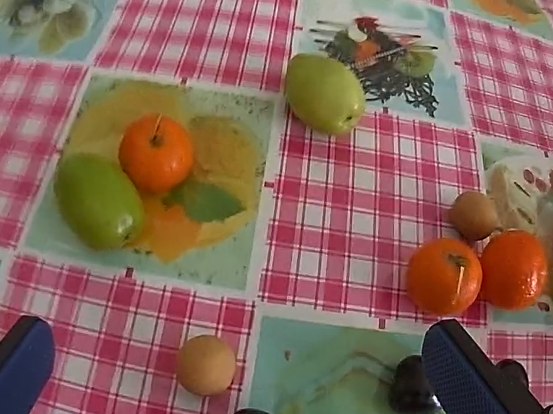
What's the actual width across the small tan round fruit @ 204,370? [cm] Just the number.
2.4

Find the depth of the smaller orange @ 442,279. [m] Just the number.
0.179

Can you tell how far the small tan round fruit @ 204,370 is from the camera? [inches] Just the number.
6.5

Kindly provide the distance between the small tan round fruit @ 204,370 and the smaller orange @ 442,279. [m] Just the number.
0.109

